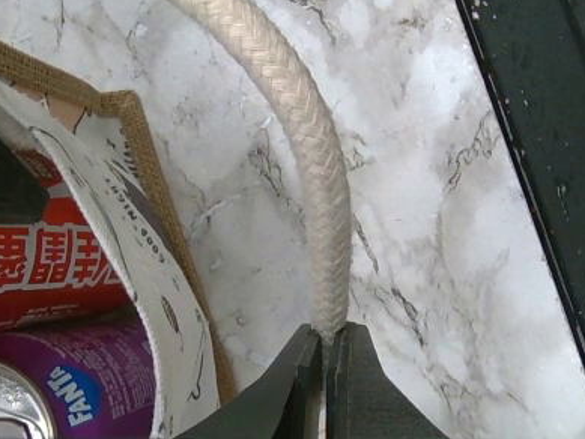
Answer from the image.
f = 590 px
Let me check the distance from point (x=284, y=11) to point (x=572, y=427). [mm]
about 241 millimetres
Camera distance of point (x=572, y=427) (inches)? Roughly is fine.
about 10 inches
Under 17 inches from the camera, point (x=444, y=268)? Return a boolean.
true
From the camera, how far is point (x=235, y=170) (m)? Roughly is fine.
about 0.30 metres
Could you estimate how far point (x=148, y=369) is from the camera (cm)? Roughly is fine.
about 23 centimetres
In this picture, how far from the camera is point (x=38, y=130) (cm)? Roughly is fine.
about 18 centimetres
